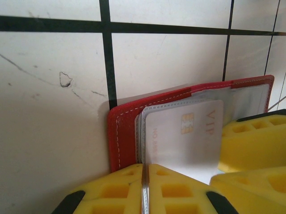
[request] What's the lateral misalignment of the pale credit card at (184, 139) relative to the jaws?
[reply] right 2.2 centimetres
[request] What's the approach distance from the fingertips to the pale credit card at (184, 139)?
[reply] 1.3 centimetres
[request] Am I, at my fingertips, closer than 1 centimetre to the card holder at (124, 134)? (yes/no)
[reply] no
